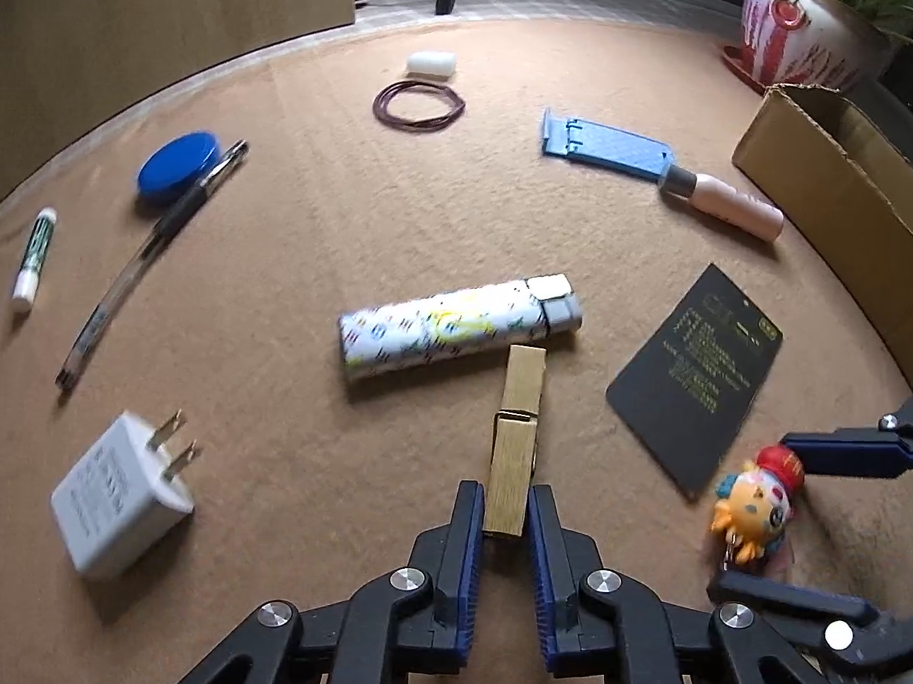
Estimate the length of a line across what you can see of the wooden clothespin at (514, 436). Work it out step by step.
True size: about 5.7 cm
Endpoints: (503, 534), (525, 346)
Size in pixels = sqrt((525 - 503)^2 + (534 - 346)^2) = 189 px
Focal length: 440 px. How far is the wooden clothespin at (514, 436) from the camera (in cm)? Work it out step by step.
Depth = focal length * true size / size in pixels = 440 * 5.7 / 189 = 13.3 cm
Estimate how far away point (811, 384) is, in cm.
16.6
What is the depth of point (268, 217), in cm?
16.0
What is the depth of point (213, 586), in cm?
10.2
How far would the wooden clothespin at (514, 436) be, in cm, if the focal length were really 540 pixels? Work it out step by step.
Depth = focal length * true size / size in pixels = 540 * 5.7 / 189 = 16.3 cm
